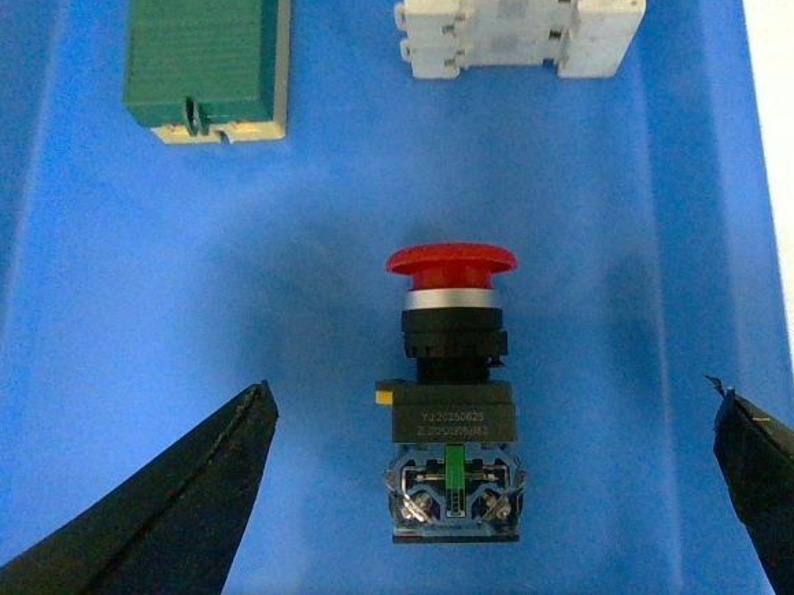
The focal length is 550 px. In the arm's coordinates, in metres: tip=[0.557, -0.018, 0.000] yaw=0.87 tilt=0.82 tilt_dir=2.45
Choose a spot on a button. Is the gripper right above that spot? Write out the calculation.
Button: at (450, 409)
Where the gripper would land: (471, 403)
Offset right in the picture: about -0.006 m
Offset up in the picture: about -0.001 m
Picture right, in the arm's axes = (cos(yaw), sin(yaw)) = (cos(0.87), sin(0.87)) = (0.645, 0.764)
Picture up, in the arm's axes = (-sin(yaw), cos(yaw)) = (-0.764, 0.645)
Move = offset right * picture right + offset up * picture up = -0.006 * (0.645, 0.764) + (-0.001) * (-0.764, 0.645) = (-0.003, -0.005) m
New position = tip + move = (0.557, -0.018) + (-0.003, -0.005) = (0.554, -0.023) m
Distance to move = sqrt((-0.003)^2 + (-0.005)^2) = 0.006 m
Lined up (within 0.02 m)? 0.006 < 0.02, so yes
